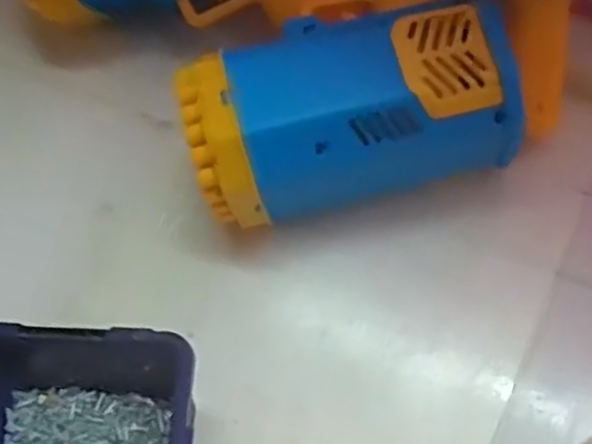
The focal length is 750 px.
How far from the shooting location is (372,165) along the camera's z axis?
354mm

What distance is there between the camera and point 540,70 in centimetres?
37.3

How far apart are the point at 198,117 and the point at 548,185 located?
0.18 meters

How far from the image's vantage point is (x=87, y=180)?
0.44 metres

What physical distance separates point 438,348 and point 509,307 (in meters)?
0.04

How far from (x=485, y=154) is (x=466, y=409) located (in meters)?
0.12

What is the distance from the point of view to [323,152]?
0.35 m

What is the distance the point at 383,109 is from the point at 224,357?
14.2cm

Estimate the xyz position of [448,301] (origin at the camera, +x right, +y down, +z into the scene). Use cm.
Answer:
(7.5, 3.9, 36.5)

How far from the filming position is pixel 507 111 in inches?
13.53

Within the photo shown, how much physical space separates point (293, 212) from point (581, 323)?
0.15m

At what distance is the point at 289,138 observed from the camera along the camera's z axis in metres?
0.34

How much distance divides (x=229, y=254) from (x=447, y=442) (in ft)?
0.48

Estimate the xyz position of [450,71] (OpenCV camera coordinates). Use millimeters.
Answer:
(70, -67, 342)

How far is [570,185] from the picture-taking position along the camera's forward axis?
383mm

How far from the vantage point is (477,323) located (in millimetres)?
359

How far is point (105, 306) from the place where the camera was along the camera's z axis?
0.40 m

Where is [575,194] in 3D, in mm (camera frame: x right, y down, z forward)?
(147, -16, 381)
